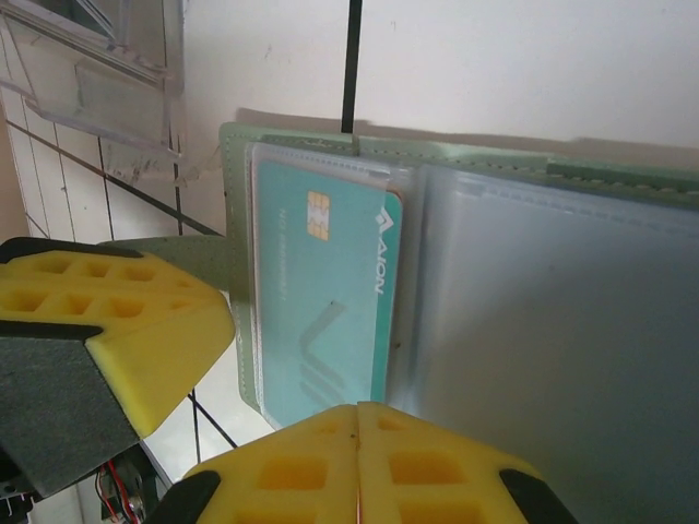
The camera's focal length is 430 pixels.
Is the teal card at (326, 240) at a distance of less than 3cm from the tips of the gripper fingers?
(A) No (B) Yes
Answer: (A) No
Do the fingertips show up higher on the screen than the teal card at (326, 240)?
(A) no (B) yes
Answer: (A) no
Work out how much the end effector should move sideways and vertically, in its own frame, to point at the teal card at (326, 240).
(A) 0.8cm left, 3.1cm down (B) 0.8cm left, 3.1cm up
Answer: (B) 0.8cm left, 3.1cm up
